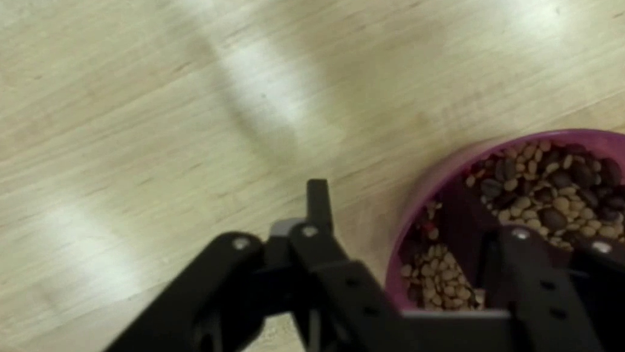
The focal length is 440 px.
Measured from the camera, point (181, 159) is 20.1 cm away.
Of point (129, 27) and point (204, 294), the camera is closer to point (204, 294).
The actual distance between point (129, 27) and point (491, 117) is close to 16.0 cm.
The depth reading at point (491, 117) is 19.3 cm.
